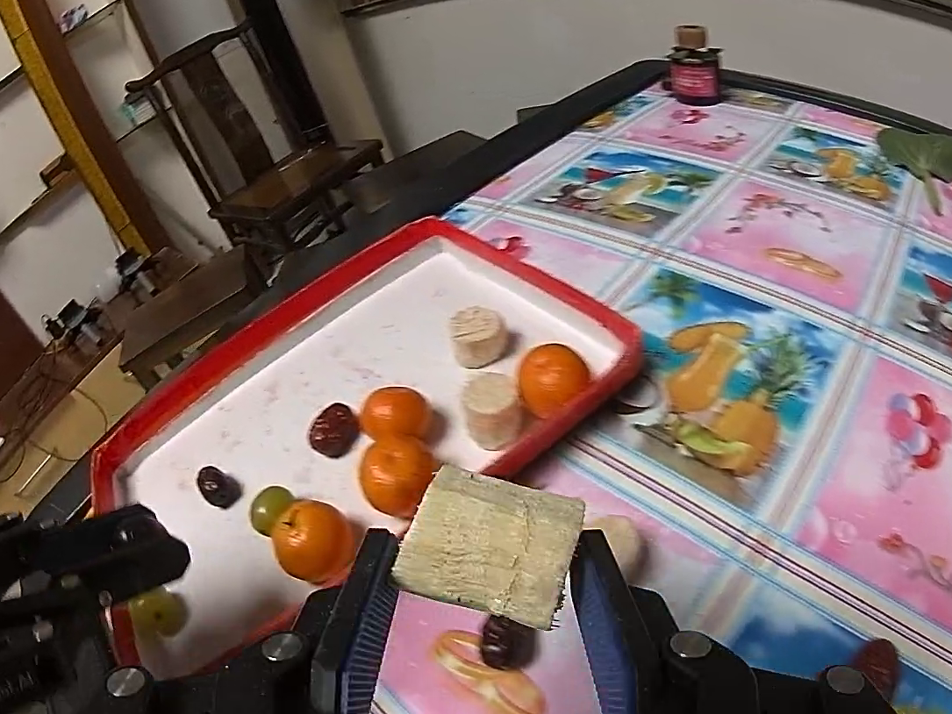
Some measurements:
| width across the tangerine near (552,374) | 3 centimeters |
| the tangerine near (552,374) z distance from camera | 24 centimeters |
